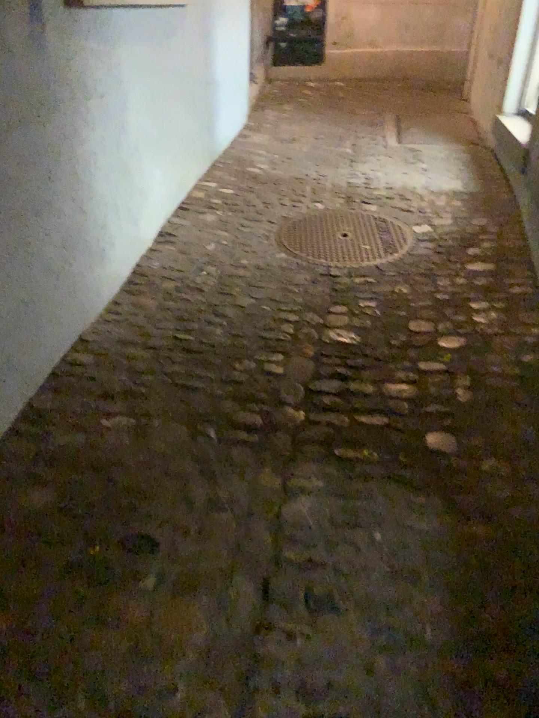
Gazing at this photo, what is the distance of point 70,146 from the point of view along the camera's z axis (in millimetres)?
2043

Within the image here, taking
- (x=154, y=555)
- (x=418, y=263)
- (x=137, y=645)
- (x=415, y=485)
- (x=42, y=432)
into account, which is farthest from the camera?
(x=418, y=263)

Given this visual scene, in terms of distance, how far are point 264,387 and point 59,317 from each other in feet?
2.45

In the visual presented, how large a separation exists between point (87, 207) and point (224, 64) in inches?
92.8

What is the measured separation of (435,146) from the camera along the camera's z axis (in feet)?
14.6

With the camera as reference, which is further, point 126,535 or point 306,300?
point 306,300

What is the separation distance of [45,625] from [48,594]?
0.08 meters

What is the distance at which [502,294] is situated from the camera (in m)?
2.52

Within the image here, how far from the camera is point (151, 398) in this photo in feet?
6.33

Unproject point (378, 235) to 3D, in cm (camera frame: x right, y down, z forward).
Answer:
(58, -61, 311)

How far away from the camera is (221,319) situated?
2367 mm

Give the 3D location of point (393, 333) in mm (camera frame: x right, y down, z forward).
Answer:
(482, -68, 2295)

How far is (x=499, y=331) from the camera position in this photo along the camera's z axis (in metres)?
2.27

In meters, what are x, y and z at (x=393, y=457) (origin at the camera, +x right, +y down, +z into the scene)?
(0.36, 0.31, 1.72)

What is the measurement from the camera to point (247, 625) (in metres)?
1.30

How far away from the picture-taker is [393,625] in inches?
50.6

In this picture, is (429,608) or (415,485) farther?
(415,485)

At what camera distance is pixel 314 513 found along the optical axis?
1.56 meters

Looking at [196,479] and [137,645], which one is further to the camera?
[196,479]

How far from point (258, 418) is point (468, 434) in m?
0.64

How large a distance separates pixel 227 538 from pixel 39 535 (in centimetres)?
47

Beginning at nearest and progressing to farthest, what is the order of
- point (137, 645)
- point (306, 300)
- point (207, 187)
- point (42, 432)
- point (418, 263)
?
1. point (137, 645)
2. point (42, 432)
3. point (306, 300)
4. point (418, 263)
5. point (207, 187)

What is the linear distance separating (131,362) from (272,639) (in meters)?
1.11
